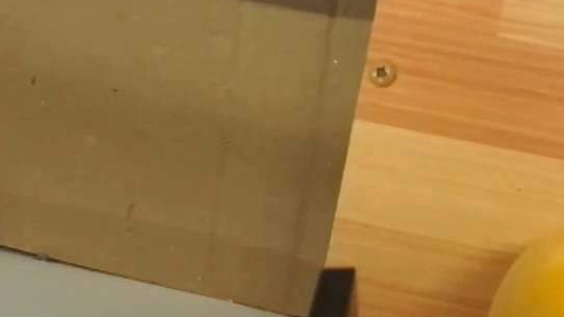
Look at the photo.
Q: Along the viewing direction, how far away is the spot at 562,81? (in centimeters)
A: 21.6 centimeters
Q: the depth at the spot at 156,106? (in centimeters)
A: 35.0 centimeters
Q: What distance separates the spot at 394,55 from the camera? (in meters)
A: 0.230 meters
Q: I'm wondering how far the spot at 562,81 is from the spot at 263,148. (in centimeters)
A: 15.0 centimeters
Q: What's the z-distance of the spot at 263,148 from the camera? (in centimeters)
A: 33.5 centimeters
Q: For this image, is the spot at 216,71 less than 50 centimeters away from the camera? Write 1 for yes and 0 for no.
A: 1
